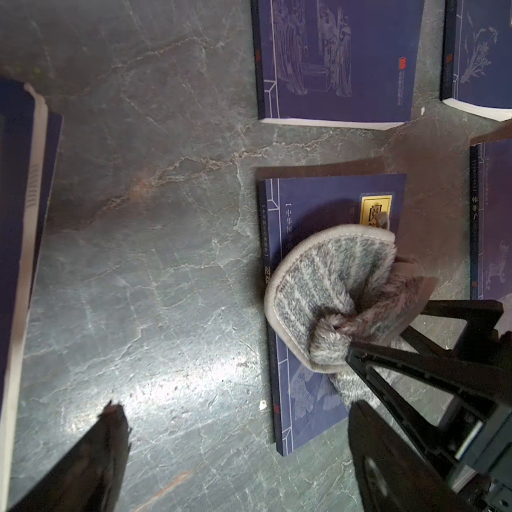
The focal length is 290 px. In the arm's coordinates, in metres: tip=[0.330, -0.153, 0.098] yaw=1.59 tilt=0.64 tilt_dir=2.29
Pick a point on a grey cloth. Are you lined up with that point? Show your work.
Grey cloth: pixel (345, 292)
Where the gripper would land if lowered straight down: (166, 335)
Gap right in the image ~ 0.130 m
Gap up in the image ~ 0.014 m
Image right, in the arm's axes = (cos(yaw), sin(yaw)) = (cos(1.59), sin(1.59)) = (-0.019, 1.000)
Image up, in the arm's axes = (-sin(yaw), cos(yaw)) = (-1.000, -0.019)
Move = gap right * image right + gap up * image up = 0.130 * (-0.019, 1.000) + 0.014 * (-1.000, -0.019) = (-0.016, 0.130) m
New position = tip + move = (0.330, -0.153) + (-0.016, 0.130) = (0.314, -0.023) m
Distance to move = sqrt((-0.016)**2 + 0.130**2) = 0.131 m
Lined up (within 0.02 m)? 0.131 >= 0.02, so no
